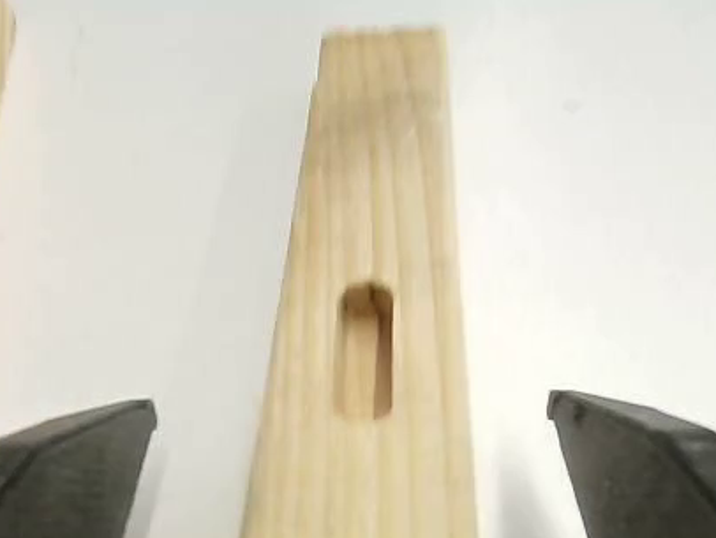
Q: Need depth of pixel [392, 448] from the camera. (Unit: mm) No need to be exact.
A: around 91 millimetres
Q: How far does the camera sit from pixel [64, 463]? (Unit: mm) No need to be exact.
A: around 71 millimetres
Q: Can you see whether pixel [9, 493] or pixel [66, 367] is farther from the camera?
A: pixel [66, 367]
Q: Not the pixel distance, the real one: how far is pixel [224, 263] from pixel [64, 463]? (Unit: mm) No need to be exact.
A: around 87 millimetres
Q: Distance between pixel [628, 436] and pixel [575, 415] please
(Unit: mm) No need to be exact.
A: around 17 millimetres
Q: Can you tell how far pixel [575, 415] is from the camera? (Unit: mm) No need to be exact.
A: around 89 millimetres
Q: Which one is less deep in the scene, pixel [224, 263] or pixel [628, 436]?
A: pixel [628, 436]
